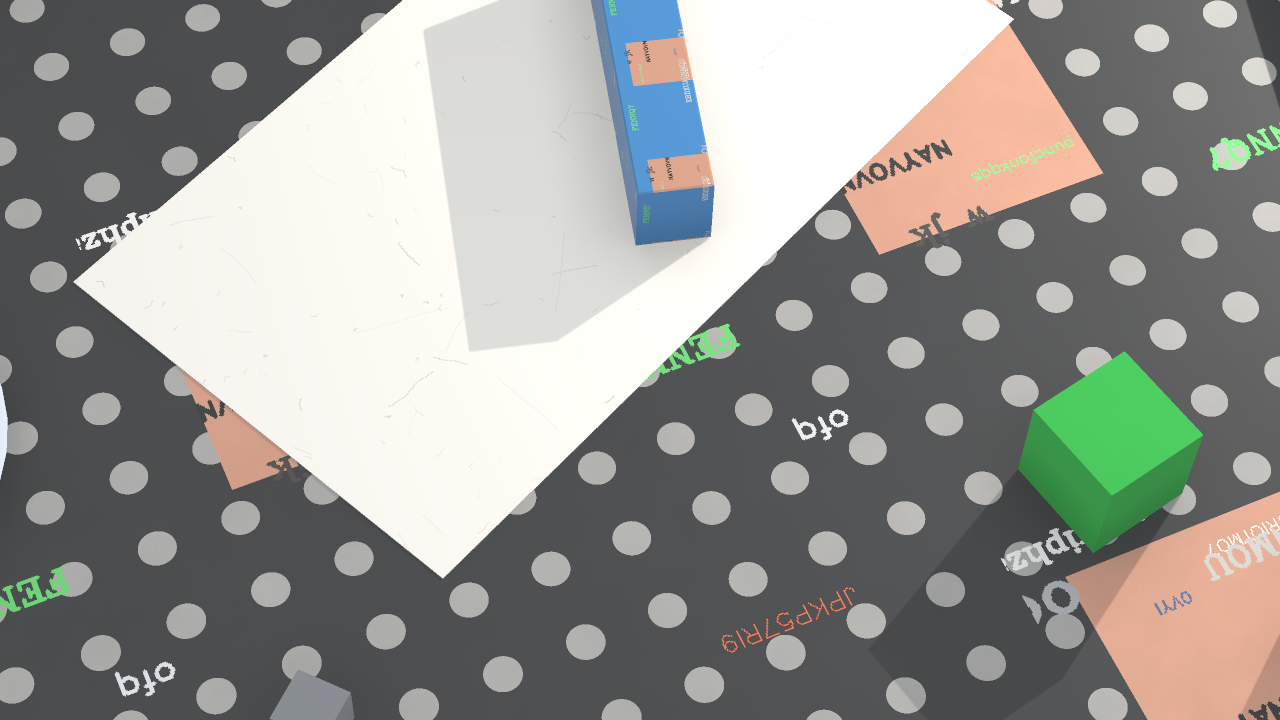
Measured from the camera, the spot at pixel (650, 86) is 5ft away.
The distance between the camera and the cube at pixel (1109, 451) comes out to 4ft.
The image puts the spot at pixel (1025, 453) at a depth of 5ft.
